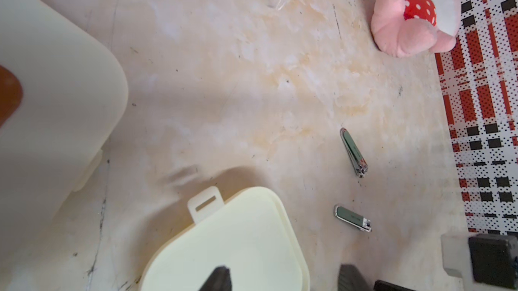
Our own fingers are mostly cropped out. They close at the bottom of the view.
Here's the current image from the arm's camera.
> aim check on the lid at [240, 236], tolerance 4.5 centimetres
No
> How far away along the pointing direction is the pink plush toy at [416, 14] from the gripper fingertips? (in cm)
29.6
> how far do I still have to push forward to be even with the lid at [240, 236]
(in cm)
7.1
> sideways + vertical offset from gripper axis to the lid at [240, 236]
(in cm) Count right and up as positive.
-3.0, -5.5
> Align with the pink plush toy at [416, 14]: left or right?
right
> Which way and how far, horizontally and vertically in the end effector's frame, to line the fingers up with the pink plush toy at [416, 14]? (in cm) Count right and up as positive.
17.4, 7.0
